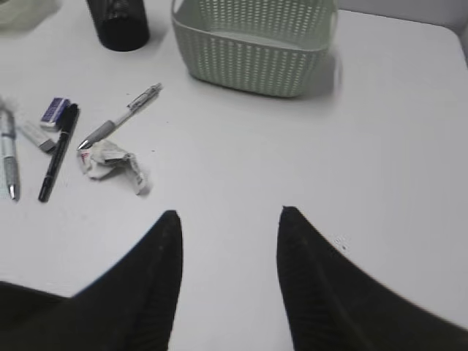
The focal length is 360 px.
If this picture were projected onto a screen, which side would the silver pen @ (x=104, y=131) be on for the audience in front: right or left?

left

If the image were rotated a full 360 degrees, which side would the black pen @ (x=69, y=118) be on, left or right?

left

